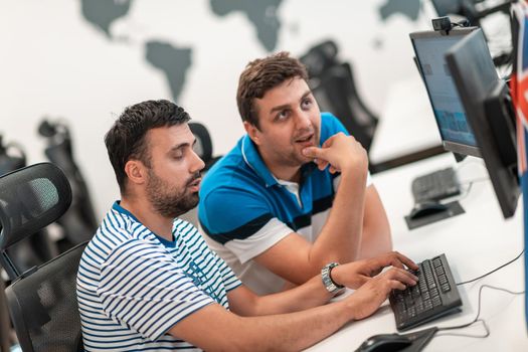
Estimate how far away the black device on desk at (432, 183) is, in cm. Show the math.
Edges: (411, 193), (458, 179)
Physical size: about 12.4 cm
Size in pixels = sqrt((458 - 411)^2 + (193 - 179)^2) = 49 px
Focal length: about 1260 px
Distance from the camera = focal length * physical size / size in pixels = 1260 * 12.4 / 49 = 318.9 cm
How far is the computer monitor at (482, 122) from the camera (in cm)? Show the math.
Edges: (455, 44), (514, 214)
Physical size: about 29.1 cm
Size in pixels = sqrt((514 - 455)^2 + (214 - 44)^2) = 180 px
Distance from the camera = focal length * physical size / size in pixels = 1260 * 29.1 / 180 = 203.7 cm
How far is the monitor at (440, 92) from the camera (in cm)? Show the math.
Edges: (456, 27), (459, 154)
Physical size: about 27.3 cm
Size in pixels = sqrt((459 - 456)^2 + (154 - 27)^2) = 127 px
Distance from the camera = focal length * physical size / size in pixels = 1260 * 27.3 / 127 = 270.9 cm
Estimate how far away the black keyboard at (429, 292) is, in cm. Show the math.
Edges: (390, 305), (454, 280)
Physical size: about 13.1 cm
Size in pixels = sqrt((454 - 390)^2 + (305 - 280)^2) = 69 px
Distance from the camera = focal length * physical size / size in pixels = 1260 * 13.1 / 69 = 239.2 cm
